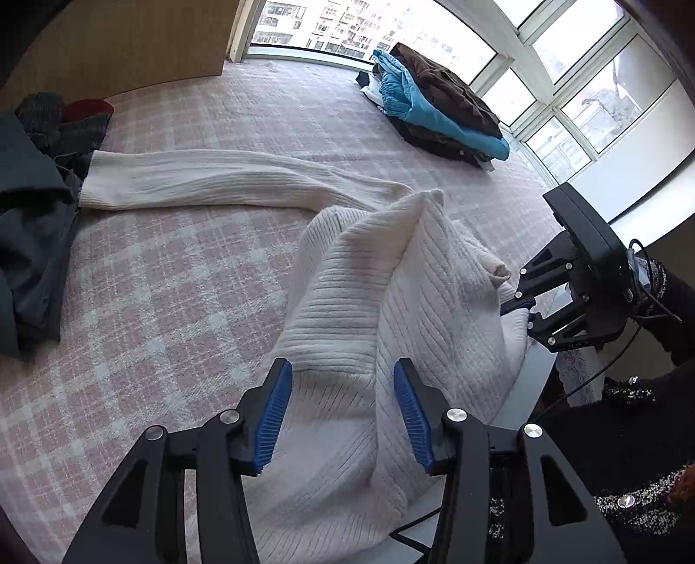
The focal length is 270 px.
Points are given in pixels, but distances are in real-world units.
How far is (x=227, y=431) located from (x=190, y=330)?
0.350 feet

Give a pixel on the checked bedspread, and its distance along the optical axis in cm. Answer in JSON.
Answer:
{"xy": [174, 282], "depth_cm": 15.7}

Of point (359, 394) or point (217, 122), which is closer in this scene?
point (359, 394)

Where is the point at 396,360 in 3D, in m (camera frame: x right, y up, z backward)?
(0.025, -0.032, -0.123)

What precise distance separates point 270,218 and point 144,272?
111mm

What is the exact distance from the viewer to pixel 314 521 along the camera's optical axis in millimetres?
118

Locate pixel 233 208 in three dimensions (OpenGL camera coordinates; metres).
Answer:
(-0.092, 0.070, -0.200)

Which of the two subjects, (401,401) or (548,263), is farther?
(548,263)

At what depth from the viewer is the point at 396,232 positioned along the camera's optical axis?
5.30 inches

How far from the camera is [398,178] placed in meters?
0.313

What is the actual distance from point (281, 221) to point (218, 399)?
147mm

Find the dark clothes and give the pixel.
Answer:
(31,226)

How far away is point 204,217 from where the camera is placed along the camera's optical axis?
0.610ft

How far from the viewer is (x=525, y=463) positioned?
50 millimetres

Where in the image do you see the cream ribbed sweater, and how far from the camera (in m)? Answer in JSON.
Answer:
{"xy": [382, 304], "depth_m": 0.136}

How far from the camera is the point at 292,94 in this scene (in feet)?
1.032

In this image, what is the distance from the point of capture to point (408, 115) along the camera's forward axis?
329 mm

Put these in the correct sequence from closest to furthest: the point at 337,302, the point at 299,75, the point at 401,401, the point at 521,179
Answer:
the point at 401,401 < the point at 337,302 < the point at 299,75 < the point at 521,179

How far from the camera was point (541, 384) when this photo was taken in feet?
0.931

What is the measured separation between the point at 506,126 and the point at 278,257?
1.567m
